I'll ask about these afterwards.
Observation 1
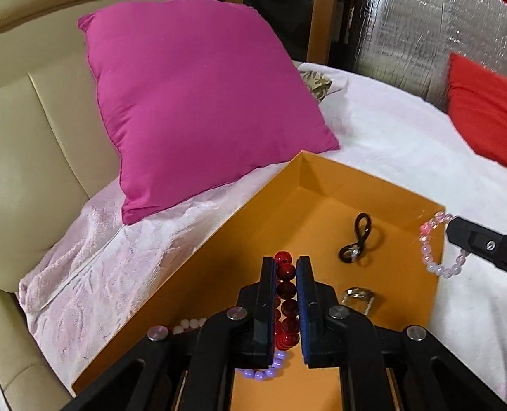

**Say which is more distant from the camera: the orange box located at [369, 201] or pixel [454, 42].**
pixel [454, 42]

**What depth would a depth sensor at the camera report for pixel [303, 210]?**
32.4 centimeters

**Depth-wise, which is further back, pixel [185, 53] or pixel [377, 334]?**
pixel [185, 53]

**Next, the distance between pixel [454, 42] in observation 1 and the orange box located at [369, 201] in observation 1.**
88.7 centimeters

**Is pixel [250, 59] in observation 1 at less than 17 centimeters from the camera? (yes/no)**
no

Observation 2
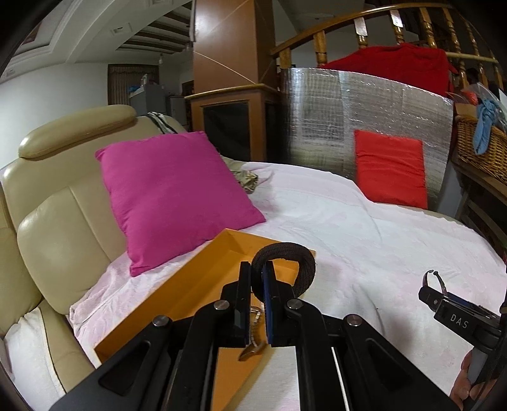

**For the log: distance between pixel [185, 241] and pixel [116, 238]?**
19.8 centimeters

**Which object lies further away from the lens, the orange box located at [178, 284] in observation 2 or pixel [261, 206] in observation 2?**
pixel [261, 206] in observation 2

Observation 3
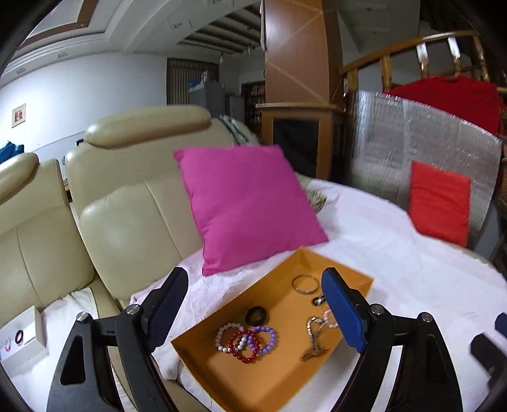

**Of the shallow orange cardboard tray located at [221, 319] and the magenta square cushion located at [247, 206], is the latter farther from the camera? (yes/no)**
yes

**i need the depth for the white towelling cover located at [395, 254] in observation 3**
50.0 centimeters

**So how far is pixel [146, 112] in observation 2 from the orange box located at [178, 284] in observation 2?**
411.6 centimeters

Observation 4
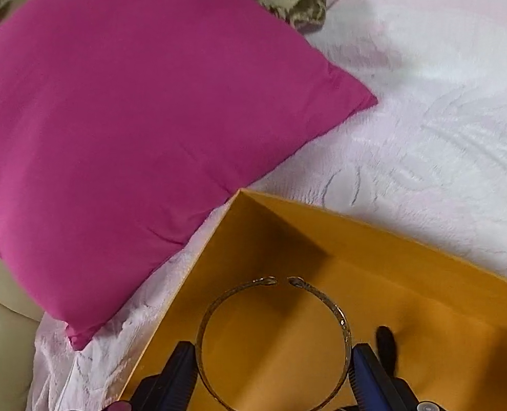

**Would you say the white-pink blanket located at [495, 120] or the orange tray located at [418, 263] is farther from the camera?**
the white-pink blanket

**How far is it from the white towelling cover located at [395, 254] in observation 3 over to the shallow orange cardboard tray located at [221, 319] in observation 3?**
55.4 centimeters

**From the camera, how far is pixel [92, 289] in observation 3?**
42.3 centimeters

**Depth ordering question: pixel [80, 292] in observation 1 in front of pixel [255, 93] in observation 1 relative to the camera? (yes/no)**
yes

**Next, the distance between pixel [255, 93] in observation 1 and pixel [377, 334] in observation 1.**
34.5 centimeters

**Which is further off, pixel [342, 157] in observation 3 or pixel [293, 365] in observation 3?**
pixel [342, 157] in observation 3

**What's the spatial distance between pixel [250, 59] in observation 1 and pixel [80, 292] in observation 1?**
39.8 centimeters

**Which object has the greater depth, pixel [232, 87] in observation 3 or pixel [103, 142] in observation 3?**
pixel [232, 87] in observation 3

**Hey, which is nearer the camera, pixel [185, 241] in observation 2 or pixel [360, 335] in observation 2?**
pixel [360, 335] in observation 2

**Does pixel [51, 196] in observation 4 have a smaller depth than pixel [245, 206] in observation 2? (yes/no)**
yes

